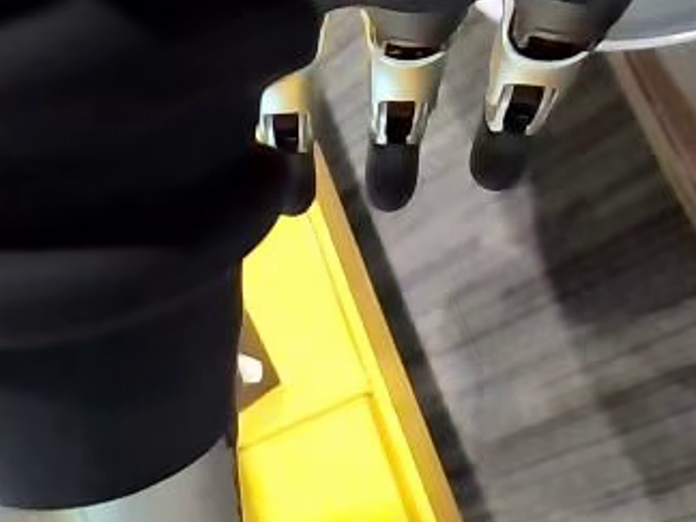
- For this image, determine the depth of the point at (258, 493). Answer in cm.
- I'd estimate 48.5cm.
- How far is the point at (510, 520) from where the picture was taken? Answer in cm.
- Depth: 61.4cm.
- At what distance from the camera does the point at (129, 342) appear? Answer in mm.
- Roughly 54mm from the viewpoint.
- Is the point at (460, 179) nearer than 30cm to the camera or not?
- no
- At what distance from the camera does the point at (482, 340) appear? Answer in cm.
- Maybe 65.7cm.
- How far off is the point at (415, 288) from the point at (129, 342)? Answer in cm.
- About 65.3cm apart.
